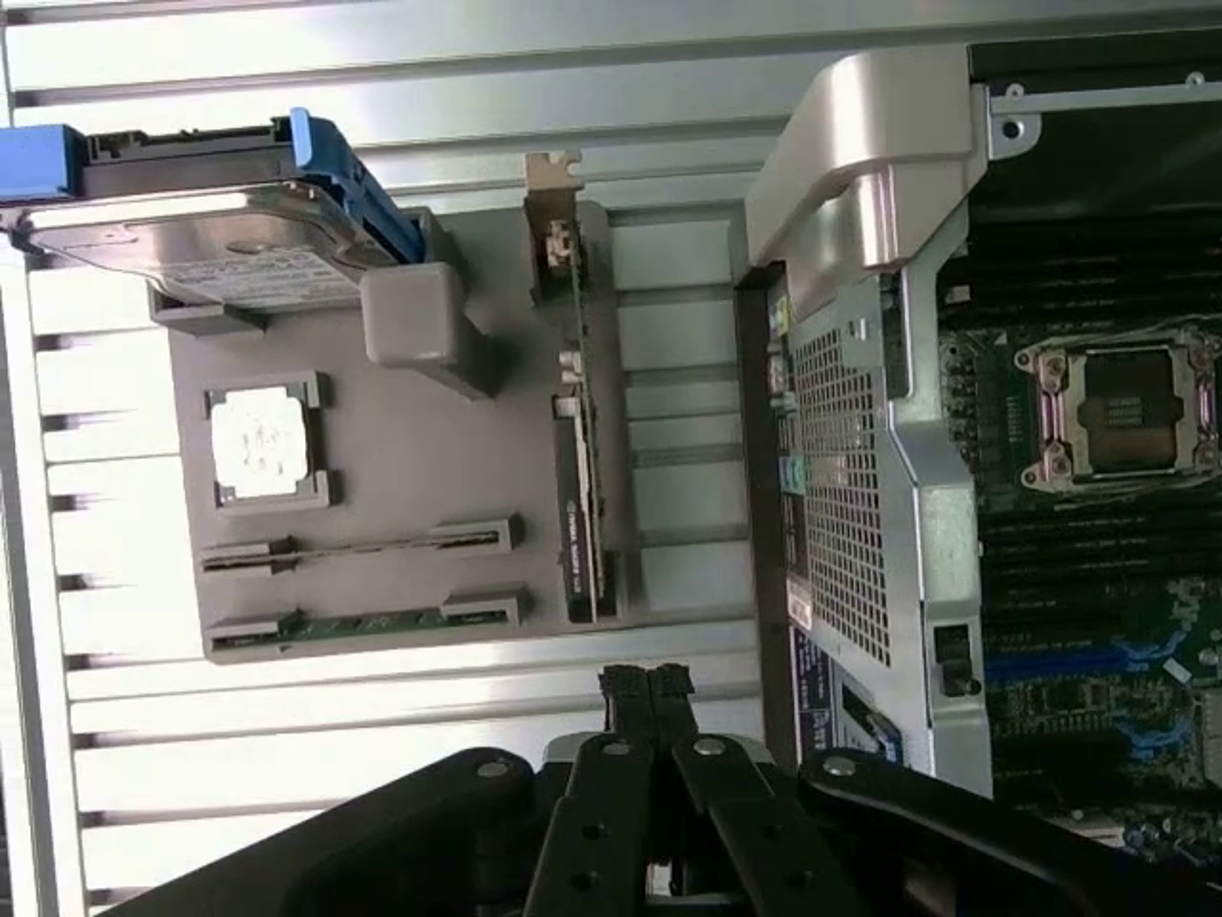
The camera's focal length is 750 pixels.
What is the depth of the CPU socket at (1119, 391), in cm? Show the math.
True size ≈ 7.1 cm
Endpoints: (1117, 337), (1125, 485)
Apparent size = √((1125 - 1117)² + (485 - 337)²) = 148 px
Distance from the camera = focal length × true size / apparent size = 750 × 7.1 / 148 = 36.0 cm
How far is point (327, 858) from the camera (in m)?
0.080
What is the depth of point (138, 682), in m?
0.373
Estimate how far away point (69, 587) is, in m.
0.376
